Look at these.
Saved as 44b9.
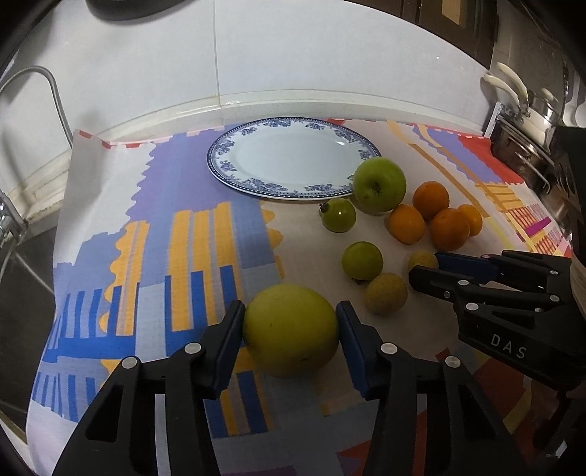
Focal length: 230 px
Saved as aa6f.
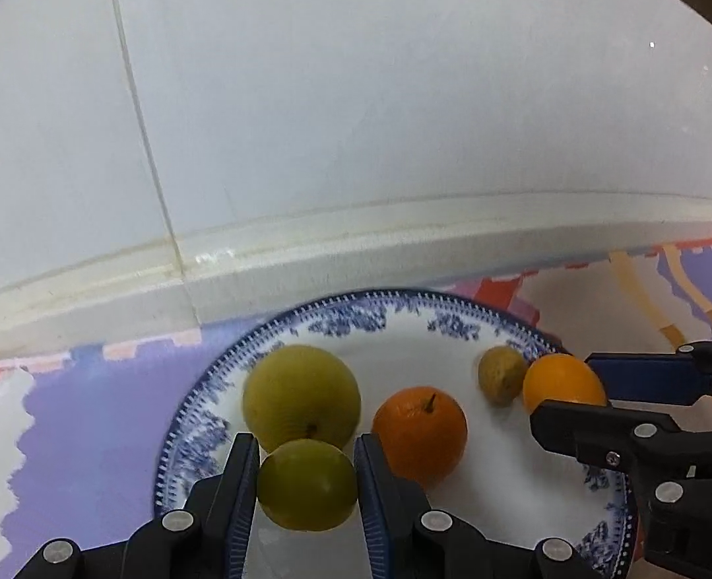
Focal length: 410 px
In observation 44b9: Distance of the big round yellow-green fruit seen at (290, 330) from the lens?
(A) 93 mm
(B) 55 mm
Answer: A
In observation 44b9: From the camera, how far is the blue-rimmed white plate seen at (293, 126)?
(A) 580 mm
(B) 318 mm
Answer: B
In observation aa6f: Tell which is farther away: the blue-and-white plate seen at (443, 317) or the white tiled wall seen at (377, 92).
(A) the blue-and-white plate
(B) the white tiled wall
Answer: A
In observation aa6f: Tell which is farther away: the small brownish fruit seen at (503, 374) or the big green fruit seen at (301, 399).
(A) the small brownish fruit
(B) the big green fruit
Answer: A
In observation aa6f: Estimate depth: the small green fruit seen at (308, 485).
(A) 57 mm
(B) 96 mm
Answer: B
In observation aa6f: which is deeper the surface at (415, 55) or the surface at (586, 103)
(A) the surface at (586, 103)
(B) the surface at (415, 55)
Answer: A
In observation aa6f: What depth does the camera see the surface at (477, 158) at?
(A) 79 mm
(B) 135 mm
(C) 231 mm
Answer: C
